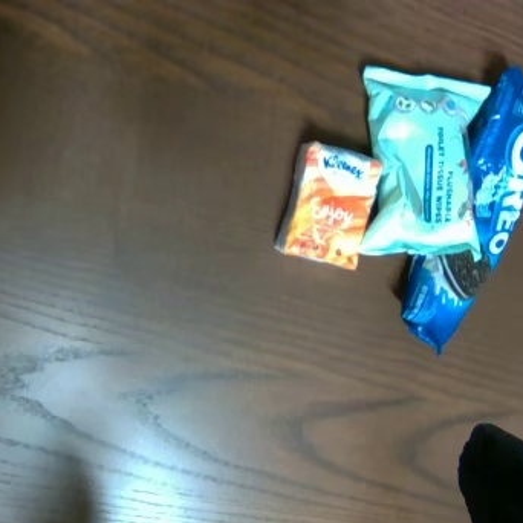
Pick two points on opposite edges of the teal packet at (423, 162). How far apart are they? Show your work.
Physical size ≈ 11.7 cm
Edge pixels: (421, 253), (426, 75)
Size in the image = √((426 - 421)² + (253 - 75)²) = 178 px
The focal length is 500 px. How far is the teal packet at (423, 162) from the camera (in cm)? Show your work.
Distance = focal length · physical size / size in the image = 500 · 11.7 / 178 = 32.9 cm
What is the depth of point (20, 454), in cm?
33.1
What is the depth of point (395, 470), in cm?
38.1
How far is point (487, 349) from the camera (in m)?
0.38
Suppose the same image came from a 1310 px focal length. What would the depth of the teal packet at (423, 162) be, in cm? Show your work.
Distance = focal length · physical size / size in the image = 1310 · 11.7 / 178 = 86.1 cm
